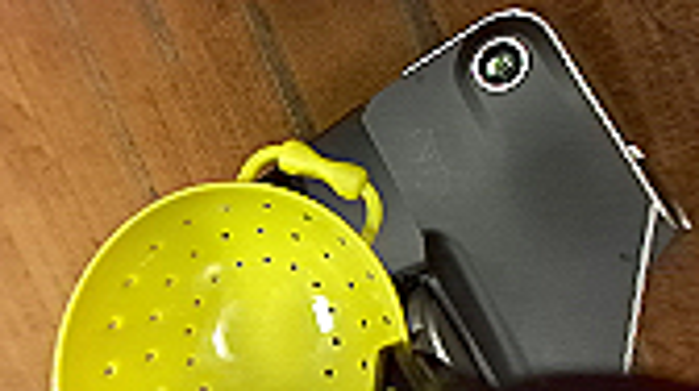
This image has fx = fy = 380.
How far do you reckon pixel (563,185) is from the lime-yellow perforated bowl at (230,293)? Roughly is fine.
That's roughly 358 millimeters.
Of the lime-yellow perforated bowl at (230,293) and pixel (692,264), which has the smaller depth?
The lime-yellow perforated bowl at (230,293) sits closer.
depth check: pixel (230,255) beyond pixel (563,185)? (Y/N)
N
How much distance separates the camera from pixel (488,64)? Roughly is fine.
390 millimeters from the camera.
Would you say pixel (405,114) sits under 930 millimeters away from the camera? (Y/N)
Y
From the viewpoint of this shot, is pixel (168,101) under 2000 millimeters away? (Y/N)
Y
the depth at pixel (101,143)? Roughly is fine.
Approximately 1207 millimeters.
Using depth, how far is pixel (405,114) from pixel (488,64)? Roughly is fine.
That's roughly 107 millimeters.
